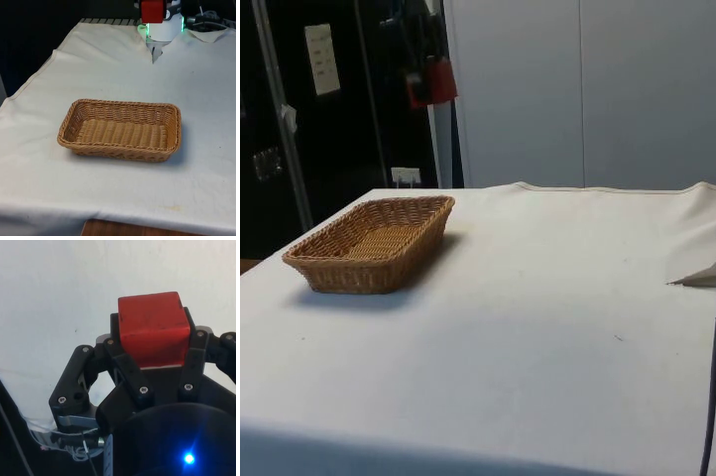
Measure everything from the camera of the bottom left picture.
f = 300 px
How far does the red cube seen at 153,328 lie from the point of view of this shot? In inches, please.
7 in
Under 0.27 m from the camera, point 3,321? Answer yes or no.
No
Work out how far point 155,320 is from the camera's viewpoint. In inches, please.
7 in
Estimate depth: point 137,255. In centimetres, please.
52 cm
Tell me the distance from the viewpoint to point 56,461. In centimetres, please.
108 cm
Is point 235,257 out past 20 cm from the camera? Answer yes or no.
Yes
